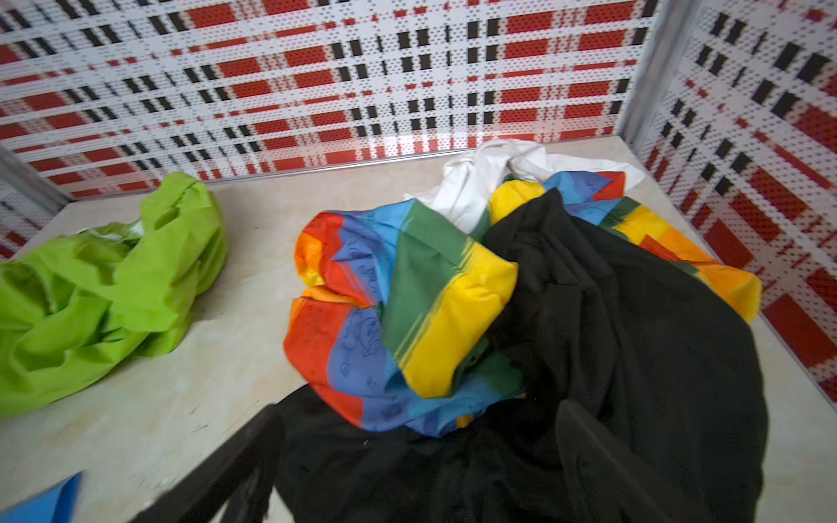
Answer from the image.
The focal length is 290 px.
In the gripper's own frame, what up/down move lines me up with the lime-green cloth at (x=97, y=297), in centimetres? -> Down 10.2 cm
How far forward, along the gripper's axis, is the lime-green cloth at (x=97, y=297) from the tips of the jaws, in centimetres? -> 22.1 cm
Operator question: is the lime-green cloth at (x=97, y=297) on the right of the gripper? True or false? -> False
